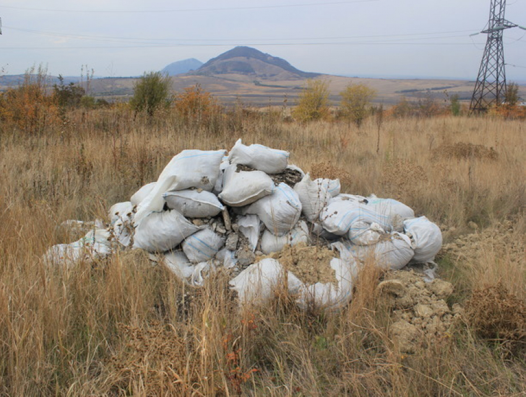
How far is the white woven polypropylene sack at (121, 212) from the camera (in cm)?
358.4
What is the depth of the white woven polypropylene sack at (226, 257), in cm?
291.8
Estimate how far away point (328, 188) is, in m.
3.541
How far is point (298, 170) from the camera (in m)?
3.768
